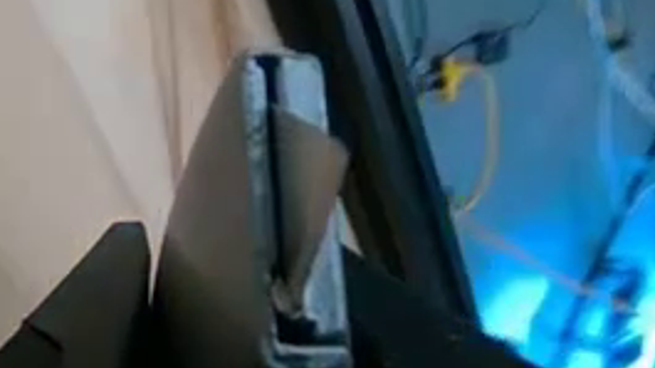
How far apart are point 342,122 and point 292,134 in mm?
139

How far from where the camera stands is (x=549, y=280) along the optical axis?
263.4 cm

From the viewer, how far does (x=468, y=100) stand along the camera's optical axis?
6.840 feet

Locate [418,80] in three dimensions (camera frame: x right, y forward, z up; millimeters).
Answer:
(196, 1892, 238)

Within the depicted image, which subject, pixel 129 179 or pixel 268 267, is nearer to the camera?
pixel 268 267

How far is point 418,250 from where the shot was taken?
0.789ft

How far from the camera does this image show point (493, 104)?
2196 millimetres

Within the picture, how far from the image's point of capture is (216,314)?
73 millimetres

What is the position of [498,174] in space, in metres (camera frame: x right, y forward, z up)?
(0.432, 2.272, 0.031)

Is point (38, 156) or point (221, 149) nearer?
point (221, 149)

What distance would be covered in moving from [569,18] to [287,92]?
2.576m

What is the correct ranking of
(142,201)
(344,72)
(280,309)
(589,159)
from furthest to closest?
1. (589,159)
2. (344,72)
3. (142,201)
4. (280,309)

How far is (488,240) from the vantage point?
2271 mm

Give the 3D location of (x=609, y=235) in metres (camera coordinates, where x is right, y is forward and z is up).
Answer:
(0.918, 2.991, -0.166)

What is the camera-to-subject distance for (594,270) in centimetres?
291.7

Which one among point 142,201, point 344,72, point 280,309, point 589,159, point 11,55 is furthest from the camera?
point 589,159

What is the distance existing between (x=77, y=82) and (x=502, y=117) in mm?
2163

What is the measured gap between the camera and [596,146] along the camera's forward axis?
110.58 inches

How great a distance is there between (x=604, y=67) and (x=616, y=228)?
0.593 metres

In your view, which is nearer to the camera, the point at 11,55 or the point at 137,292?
the point at 137,292

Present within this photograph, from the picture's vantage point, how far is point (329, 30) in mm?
201

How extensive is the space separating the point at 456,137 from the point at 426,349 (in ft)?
6.619

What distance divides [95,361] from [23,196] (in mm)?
80
